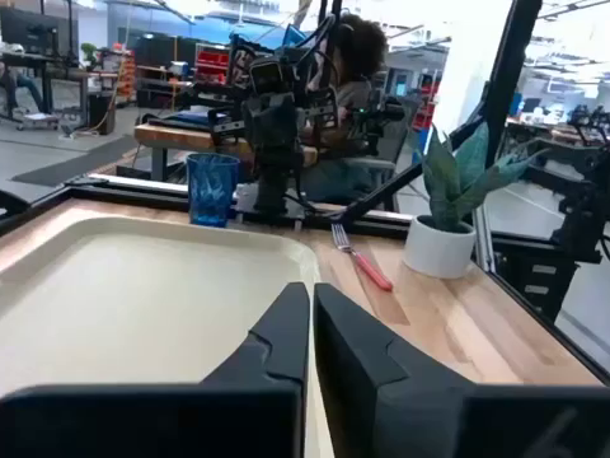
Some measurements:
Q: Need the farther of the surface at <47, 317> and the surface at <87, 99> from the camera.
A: the surface at <87, 99>
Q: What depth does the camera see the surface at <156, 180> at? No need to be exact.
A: 1.8 m
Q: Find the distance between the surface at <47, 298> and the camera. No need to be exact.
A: 0.4 m
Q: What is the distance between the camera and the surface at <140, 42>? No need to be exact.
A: 4.9 m
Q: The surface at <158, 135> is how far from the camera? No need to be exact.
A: 1.7 m
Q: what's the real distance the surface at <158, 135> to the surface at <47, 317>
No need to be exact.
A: 1.4 m
